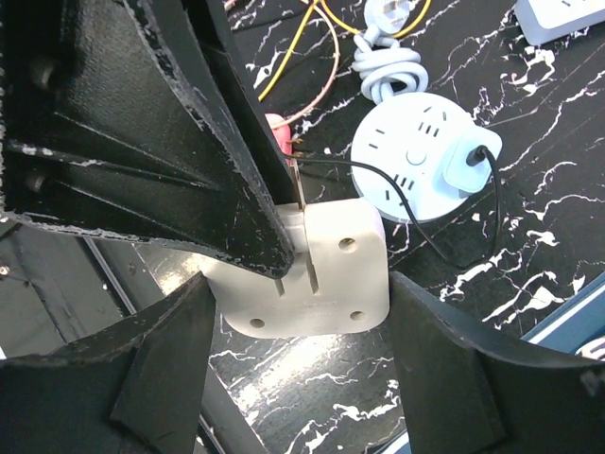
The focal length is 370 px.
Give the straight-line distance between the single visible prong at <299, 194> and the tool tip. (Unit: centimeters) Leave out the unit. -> 4.0
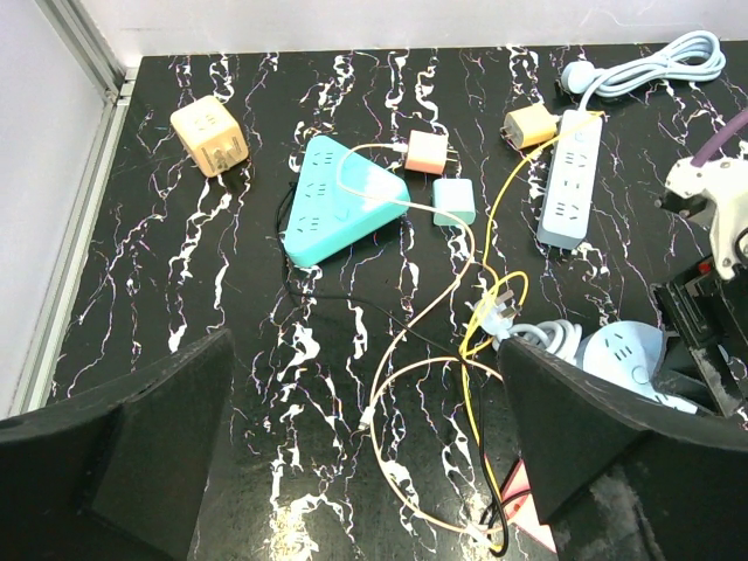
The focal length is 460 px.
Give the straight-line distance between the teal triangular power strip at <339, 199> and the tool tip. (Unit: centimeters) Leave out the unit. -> 32.6
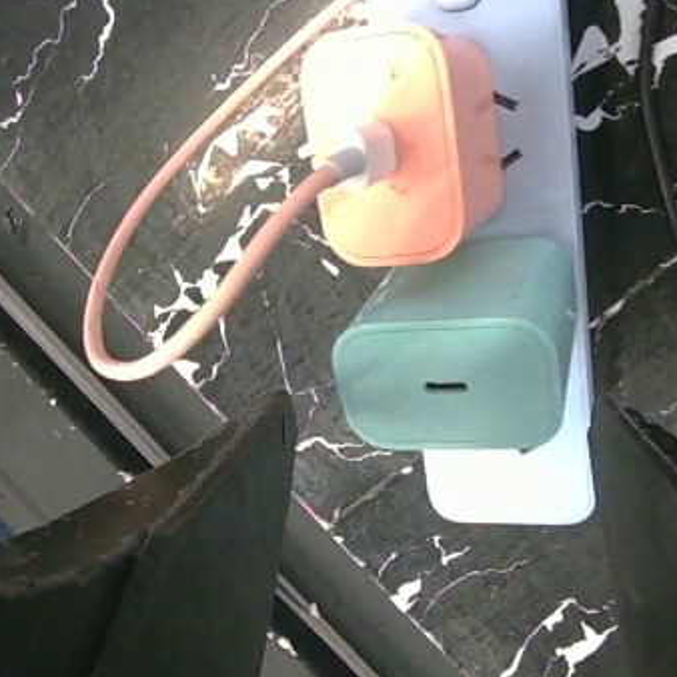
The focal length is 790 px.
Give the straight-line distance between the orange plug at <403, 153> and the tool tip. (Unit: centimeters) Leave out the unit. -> 4.8
